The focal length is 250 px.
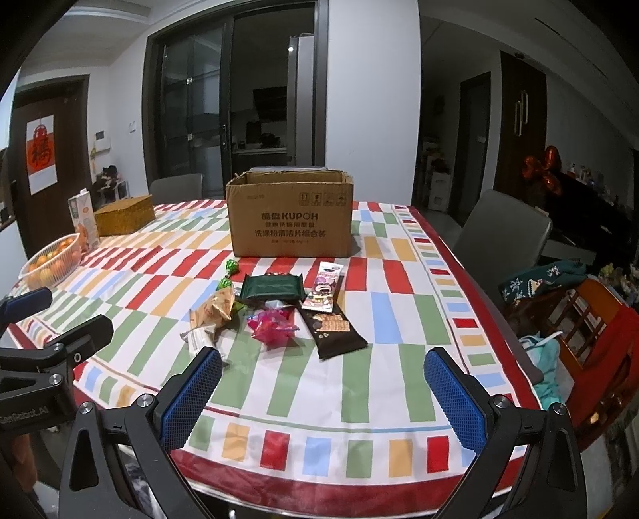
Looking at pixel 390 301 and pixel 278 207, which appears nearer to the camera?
pixel 390 301

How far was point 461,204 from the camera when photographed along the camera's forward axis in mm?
3081

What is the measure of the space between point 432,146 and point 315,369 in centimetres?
422.0

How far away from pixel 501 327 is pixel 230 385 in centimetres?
39.2

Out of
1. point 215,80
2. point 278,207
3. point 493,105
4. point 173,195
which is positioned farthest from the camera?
point 493,105

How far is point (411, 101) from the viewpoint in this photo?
120.2 cm

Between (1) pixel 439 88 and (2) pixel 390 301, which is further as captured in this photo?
(1) pixel 439 88

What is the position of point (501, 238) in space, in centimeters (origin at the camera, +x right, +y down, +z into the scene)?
(61.7, -12.9, 68.7)

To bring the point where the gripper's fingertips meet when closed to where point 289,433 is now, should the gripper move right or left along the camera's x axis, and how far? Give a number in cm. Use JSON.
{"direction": "left", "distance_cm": 3.2}

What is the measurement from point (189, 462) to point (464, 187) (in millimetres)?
3857

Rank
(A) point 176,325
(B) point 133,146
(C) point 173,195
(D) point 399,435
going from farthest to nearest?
(B) point 133,146 → (C) point 173,195 → (A) point 176,325 → (D) point 399,435

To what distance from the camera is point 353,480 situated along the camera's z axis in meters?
0.15

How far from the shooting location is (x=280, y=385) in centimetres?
24.2

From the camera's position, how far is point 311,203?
0.42 m

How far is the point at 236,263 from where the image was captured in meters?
0.43

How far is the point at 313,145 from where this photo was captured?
4.874 ft

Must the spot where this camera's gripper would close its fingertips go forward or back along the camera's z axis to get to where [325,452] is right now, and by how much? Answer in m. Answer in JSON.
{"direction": "forward", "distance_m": 0.048}

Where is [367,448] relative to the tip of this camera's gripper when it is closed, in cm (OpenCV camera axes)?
(3.9, 12.0, 5.0)

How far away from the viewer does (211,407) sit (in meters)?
0.21

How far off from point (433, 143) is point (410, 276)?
4011 mm

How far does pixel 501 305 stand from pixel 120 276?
1.05m

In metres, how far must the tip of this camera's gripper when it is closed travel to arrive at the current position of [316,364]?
0.16

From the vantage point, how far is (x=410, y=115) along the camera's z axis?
4.118 ft

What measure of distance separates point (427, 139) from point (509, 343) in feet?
13.68

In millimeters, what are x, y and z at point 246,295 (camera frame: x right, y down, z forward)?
(-108, 29, 336)

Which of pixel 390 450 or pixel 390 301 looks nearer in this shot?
pixel 390 450

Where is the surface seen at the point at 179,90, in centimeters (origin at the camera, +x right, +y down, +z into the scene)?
(-118.3, -152.2, 132.6)
